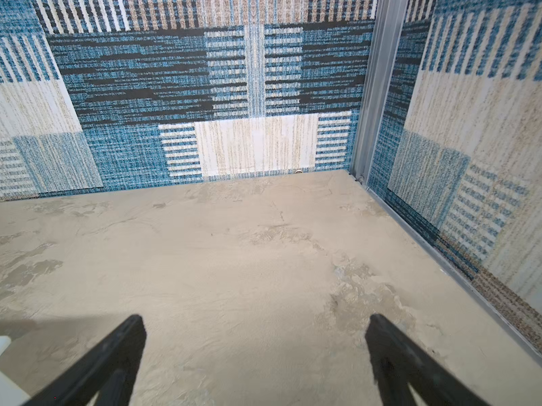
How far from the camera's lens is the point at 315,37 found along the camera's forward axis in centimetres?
39.8

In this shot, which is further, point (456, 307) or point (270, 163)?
point (270, 163)

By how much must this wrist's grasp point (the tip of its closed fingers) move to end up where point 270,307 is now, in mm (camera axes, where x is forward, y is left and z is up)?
(144, -6, -52)

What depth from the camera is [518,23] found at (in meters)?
0.242

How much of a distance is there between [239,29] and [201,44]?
0.067 meters

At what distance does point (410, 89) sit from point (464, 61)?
0.085m

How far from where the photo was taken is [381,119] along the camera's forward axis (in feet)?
1.474

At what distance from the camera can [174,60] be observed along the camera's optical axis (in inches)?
14.99

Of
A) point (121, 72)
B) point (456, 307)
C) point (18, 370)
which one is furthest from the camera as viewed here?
point (121, 72)

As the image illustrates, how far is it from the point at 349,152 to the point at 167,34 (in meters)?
0.402

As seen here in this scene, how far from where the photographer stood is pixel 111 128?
1.363 ft

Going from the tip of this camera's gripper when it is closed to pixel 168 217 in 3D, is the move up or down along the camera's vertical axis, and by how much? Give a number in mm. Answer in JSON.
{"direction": "up", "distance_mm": 27}

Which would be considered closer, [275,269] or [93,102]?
[275,269]

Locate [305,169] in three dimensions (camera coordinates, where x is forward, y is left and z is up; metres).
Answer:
(0.516, -0.075, 0.070)

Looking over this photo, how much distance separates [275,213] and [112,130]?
0.346 meters

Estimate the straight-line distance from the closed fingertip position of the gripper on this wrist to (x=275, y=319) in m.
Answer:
0.147

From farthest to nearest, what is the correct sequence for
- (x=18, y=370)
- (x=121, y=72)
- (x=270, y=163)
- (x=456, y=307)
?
(x=270, y=163)
(x=121, y=72)
(x=456, y=307)
(x=18, y=370)

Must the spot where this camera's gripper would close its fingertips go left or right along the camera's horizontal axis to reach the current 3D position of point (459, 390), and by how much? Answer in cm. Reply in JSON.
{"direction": "right", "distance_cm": 5.6}

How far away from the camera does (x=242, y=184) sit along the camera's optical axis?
0.453 m

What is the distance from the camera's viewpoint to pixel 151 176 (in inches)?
18.52

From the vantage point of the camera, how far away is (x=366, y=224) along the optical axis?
1.152 ft

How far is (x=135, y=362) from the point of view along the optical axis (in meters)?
0.086

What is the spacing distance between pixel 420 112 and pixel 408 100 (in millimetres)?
34

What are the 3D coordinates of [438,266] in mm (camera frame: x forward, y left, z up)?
(287, -198, -71)

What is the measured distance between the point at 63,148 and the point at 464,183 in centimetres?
66.7

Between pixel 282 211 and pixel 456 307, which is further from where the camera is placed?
pixel 282 211

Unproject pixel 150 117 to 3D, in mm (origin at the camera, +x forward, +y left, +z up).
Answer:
(417, 229, 152)
